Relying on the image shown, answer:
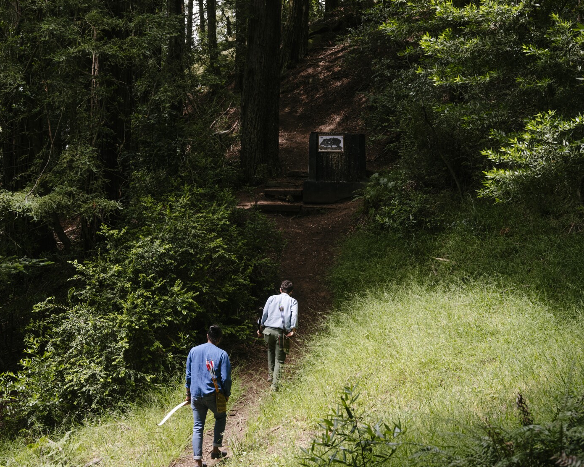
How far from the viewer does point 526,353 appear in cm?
686

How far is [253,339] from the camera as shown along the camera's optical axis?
1017cm

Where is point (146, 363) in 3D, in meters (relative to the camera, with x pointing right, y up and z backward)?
(-2.20, -1.96, -9.02)

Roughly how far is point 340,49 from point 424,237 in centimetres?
1635

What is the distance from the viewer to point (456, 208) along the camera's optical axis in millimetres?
11953

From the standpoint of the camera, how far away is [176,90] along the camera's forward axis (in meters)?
10.0

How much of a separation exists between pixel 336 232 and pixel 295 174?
3860mm

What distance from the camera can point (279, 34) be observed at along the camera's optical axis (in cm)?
1617

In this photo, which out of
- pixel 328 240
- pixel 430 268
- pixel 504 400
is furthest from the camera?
pixel 328 240

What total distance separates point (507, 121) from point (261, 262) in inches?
186

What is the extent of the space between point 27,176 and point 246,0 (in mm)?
10332

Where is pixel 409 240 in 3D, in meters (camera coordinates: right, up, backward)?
(2.26, -0.14, -11.48)

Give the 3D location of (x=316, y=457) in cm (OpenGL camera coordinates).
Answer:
(19, -167, -447)

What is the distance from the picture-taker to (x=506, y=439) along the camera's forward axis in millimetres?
3565

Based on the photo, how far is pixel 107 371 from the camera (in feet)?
27.9

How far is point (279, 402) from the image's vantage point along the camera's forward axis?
7.71m

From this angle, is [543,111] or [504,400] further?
[543,111]

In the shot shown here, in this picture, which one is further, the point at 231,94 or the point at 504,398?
the point at 231,94

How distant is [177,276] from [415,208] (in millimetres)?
4949

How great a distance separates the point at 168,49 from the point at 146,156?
2019 mm

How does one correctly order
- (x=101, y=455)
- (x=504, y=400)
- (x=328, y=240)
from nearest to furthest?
(x=504, y=400) < (x=101, y=455) < (x=328, y=240)

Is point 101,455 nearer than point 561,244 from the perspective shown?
Yes

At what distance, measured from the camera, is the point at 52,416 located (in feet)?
27.7
